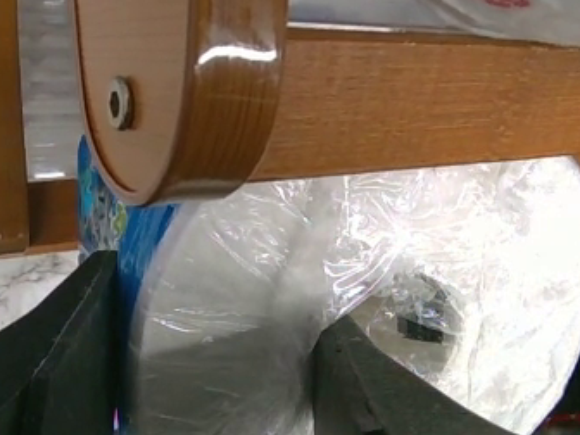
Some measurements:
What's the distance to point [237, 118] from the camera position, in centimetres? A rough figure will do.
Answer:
7 cm.
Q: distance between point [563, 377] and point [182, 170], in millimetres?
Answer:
126 mm.
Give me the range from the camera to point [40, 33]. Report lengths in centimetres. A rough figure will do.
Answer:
34 cm.
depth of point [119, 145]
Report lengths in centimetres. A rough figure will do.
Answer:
8 cm.
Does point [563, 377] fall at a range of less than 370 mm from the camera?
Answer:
Yes.
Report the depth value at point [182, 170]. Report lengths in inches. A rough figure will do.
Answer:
3 in.
